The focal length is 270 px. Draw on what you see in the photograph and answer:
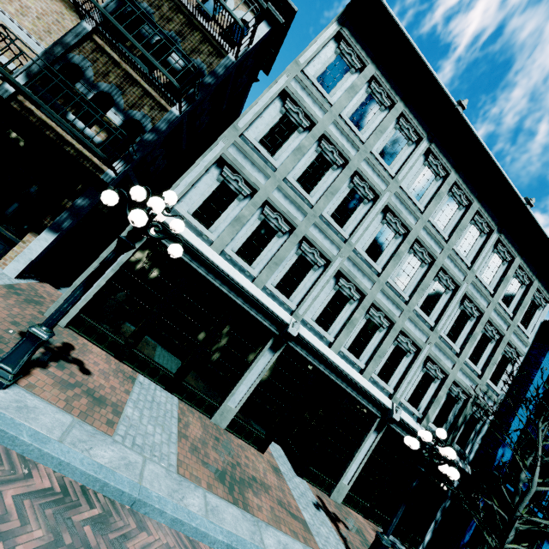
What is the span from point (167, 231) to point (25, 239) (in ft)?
12.4

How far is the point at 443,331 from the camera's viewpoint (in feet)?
35.5

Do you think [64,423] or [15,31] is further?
[15,31]

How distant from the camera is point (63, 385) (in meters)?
4.81

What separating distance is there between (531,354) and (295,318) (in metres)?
11.6

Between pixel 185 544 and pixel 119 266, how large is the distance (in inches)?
226

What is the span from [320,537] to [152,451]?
456cm

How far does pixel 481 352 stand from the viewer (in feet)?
37.8

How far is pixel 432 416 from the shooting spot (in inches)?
411

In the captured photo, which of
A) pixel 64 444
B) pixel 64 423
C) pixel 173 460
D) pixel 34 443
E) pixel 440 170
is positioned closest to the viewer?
pixel 34 443

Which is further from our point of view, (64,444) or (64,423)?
(64,423)

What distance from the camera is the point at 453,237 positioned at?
35.0 feet

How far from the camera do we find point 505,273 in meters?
11.8

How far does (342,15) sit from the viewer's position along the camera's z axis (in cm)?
898

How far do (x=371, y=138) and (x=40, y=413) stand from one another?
35.7 feet

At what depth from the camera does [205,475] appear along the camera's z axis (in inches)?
211

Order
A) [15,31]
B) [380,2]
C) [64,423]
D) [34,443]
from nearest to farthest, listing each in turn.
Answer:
1. [34,443]
2. [64,423]
3. [15,31]
4. [380,2]

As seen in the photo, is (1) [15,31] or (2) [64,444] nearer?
(2) [64,444]

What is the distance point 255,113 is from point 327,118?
2.41m

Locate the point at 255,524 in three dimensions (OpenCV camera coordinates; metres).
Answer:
(-0.35, 4.59, 5.04)

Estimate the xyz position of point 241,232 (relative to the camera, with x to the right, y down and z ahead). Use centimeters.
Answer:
(-98, -126, 817)

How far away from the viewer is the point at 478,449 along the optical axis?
1155 cm

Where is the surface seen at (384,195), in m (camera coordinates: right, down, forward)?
(3.86, -2.78, 9.61)
